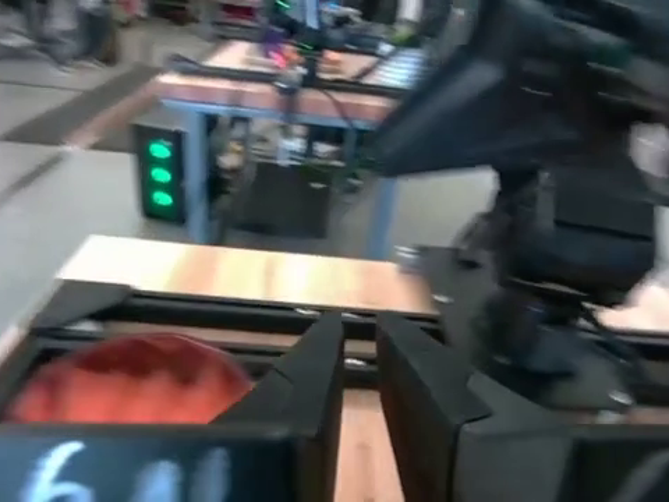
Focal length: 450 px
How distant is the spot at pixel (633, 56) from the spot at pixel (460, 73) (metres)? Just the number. 0.049
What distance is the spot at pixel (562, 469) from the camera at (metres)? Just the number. 0.040
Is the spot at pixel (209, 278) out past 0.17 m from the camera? Yes
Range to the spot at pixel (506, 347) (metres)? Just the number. 0.338
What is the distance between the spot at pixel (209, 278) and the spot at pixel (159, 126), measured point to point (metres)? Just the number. 1.683
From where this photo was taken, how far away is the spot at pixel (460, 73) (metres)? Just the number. 0.154
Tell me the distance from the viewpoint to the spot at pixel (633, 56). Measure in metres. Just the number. 0.127
